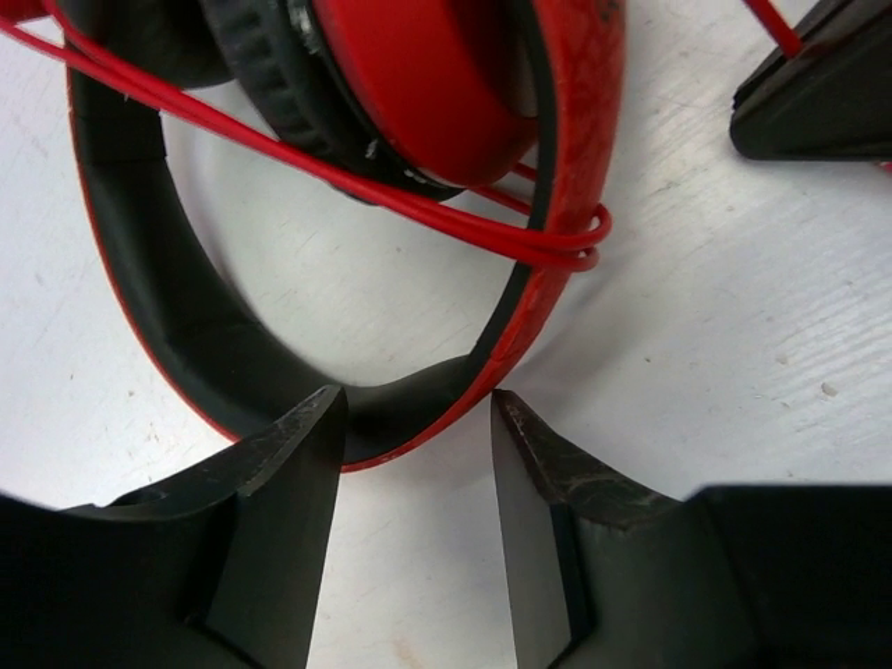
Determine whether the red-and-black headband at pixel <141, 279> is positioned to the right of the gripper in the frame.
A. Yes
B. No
B. No
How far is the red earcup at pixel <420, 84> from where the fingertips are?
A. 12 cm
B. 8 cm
B. 8 cm
